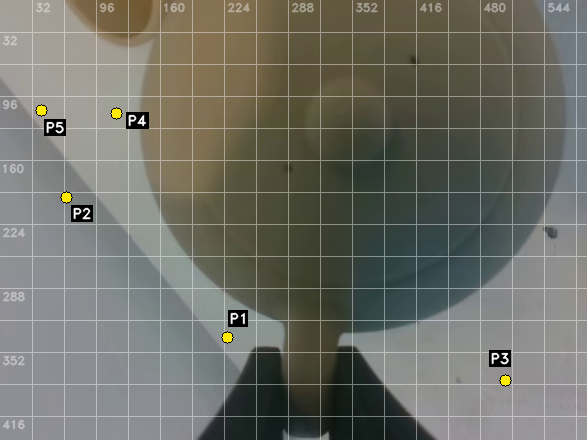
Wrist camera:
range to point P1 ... 0.413 meters
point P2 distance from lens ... 0.368 meters
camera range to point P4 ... 0.311 meters
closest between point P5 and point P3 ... Point P3
